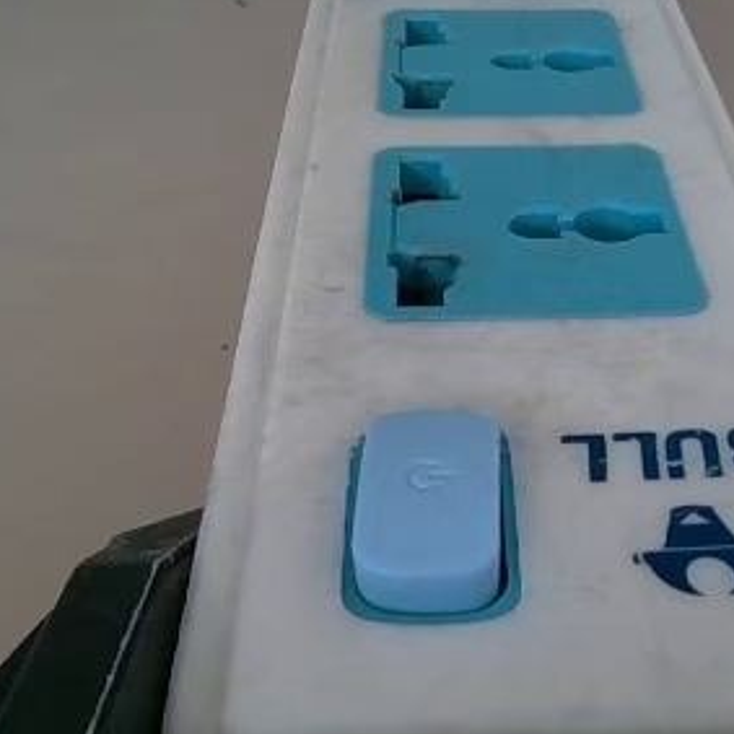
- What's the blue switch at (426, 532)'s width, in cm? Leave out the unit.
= 1.0
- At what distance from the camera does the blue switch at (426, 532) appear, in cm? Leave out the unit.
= 7.1
